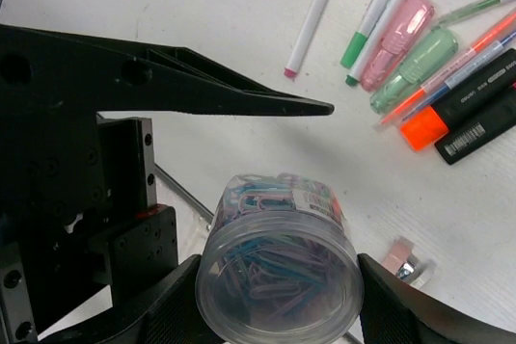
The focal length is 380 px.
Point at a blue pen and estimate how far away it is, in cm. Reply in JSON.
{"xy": [494, 50], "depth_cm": 30.0}
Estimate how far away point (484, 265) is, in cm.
32.8
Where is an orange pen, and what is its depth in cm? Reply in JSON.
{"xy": [513, 18], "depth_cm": 29.4}
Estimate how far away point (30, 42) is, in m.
0.097
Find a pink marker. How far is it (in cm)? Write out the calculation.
Location: (417, 11)
Opposite edges: (384, 36), (407, 51)
Span in pixels = sqrt((407 - 384)^2 + (51 - 36)^2) = 27 px
Real span: about 2.4 cm
Depth = focal length * real span / span in pixels = 380 * 2.4 / 27 = 33.8 cm
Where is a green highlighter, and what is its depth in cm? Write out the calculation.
Location: (438, 45)
Opposite edges: (402, 61), (423, 82)
Span in pixels = sqrt((423 - 402)^2 + (82 - 61)^2) = 30 px
Real span: about 2.5 cm
Depth = focal length * real span / span in pixels = 380 * 2.5 / 30 = 31.7 cm
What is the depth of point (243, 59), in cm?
39.9
